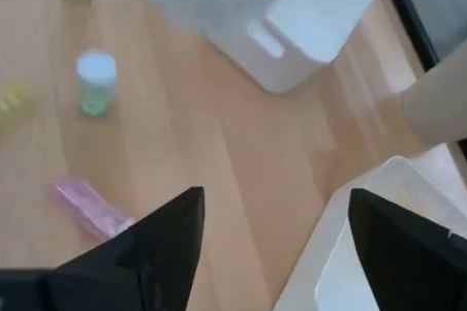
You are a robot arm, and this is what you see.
Gripper direction (vertical, image) to get closer to the white cap at (96, 63): up.
The gripper lines up with the white cap at (96, 63) by moving to the left.
